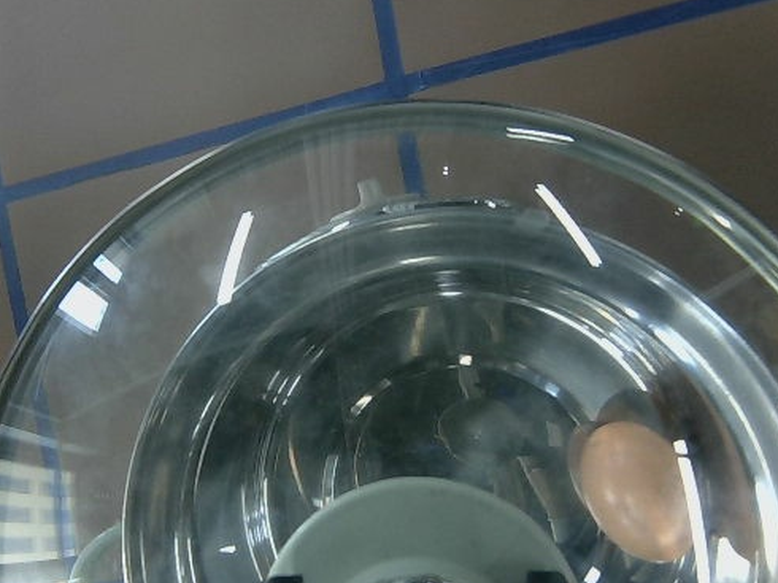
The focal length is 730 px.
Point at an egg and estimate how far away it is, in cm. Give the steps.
Pixel: (627, 464)
Edges: (615, 422), (649, 559)
Apparent size = sqrt((649 - 615)^2 + (559 - 422)^2) = 141 px
Physical size: about 4.9 cm
Distance from the camera = focal length * physical size / apparent size = 730 * 4.9 / 141 = 25.4 cm
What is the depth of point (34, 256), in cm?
42.6
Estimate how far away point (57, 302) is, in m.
0.20
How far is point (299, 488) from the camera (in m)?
0.29
